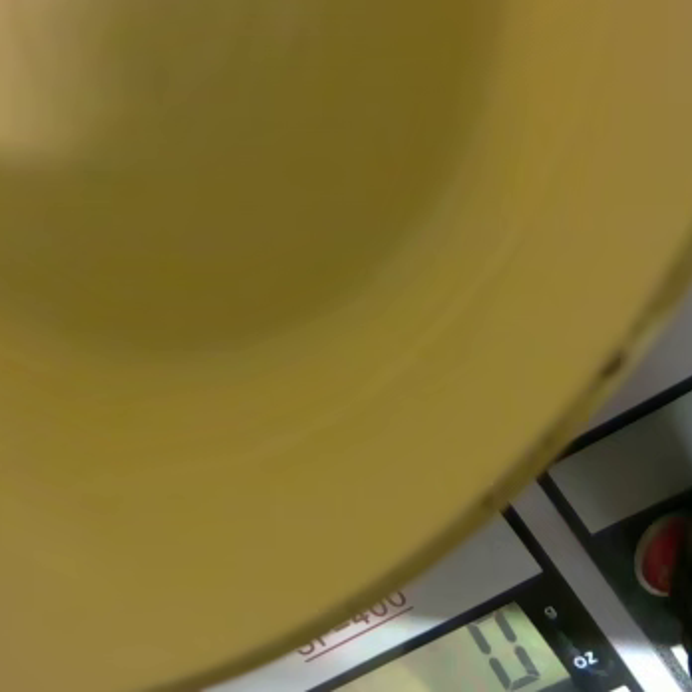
If you want to line up with the pale yellow bowl located at column 213, row 247, is it a left or a right move? -> Left, no doubt.
tcp to the pale yellow bowl located at column 213, row 247 along the approach axis, how far
[cm] -> 1.2 cm ahead.
